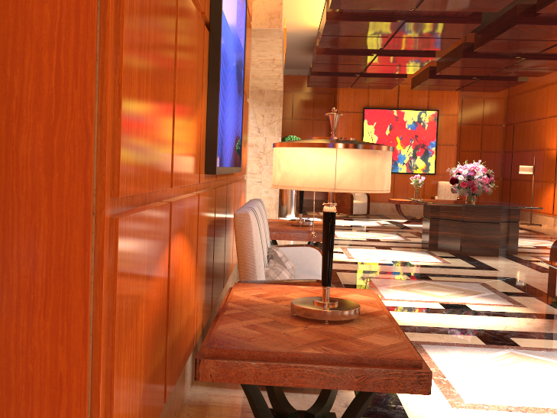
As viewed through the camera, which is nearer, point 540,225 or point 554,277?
point 554,277

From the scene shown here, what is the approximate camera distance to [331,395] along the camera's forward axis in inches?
118

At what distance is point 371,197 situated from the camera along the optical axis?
18593 millimetres

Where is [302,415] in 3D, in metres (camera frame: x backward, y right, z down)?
(-2.99, 0.10, 0.90)

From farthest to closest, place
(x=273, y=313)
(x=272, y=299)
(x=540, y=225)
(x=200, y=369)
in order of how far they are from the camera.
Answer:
(x=540, y=225) → (x=272, y=299) → (x=273, y=313) → (x=200, y=369)

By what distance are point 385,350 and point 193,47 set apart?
4.84ft

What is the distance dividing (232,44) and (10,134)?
2772mm

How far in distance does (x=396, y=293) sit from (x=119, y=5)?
5417 mm

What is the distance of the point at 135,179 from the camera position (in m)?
1.82

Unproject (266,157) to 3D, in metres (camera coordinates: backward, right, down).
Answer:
(-13.85, -0.25, -1.06)

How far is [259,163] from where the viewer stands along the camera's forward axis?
13861 millimetres

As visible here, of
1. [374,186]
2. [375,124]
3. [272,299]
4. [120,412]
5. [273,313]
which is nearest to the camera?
[120,412]

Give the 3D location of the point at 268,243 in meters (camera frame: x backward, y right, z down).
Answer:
(-4.68, -0.07, 0.24)

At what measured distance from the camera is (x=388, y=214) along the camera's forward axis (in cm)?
1865

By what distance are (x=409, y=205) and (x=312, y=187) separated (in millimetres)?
16580

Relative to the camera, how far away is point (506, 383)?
395 centimetres

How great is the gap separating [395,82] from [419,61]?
3239 millimetres

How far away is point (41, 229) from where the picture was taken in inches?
61.9

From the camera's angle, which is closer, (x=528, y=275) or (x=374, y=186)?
(x=374, y=186)

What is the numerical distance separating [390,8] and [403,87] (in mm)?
9800

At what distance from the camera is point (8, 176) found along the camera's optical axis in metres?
1.57

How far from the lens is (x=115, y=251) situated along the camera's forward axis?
1653 millimetres

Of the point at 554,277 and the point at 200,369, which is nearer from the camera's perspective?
the point at 200,369
